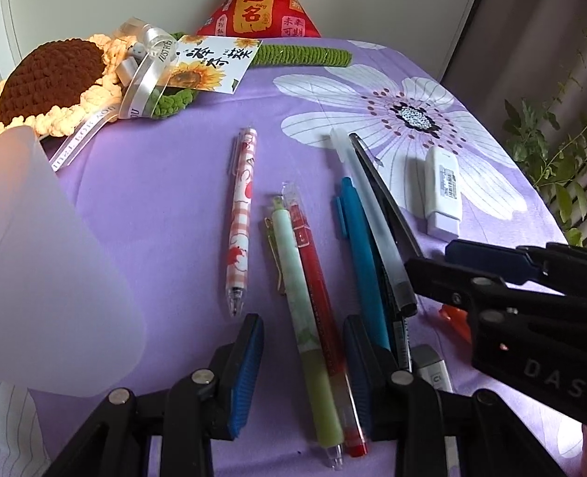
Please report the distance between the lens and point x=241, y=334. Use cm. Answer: Close to 10.2cm.
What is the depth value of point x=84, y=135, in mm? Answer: 164mm.
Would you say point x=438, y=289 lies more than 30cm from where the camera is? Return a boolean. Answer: False
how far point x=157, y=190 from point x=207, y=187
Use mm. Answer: approx 33mm
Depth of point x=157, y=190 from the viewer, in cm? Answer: Maybe 16.3cm.
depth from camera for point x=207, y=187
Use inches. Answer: Depth: 6.6in.
